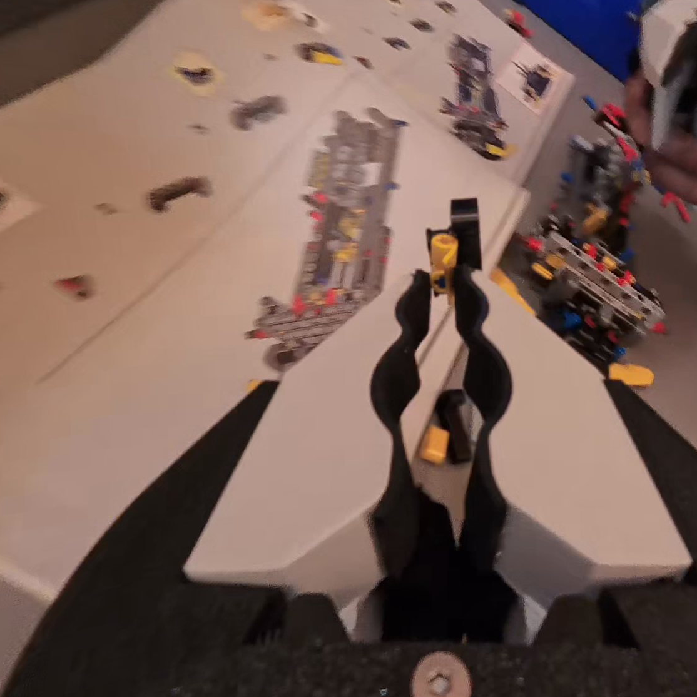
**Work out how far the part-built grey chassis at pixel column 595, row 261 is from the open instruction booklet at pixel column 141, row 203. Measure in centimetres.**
Around 23.3 cm.

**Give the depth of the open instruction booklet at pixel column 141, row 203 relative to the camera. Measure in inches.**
Depth: 8.8 in.

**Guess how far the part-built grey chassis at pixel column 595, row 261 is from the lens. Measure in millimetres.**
It's about 273 mm away.

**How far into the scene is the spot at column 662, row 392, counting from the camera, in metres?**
Estimated at 0.290 m.

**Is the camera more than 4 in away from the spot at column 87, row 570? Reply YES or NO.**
NO

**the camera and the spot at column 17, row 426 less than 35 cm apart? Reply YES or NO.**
YES

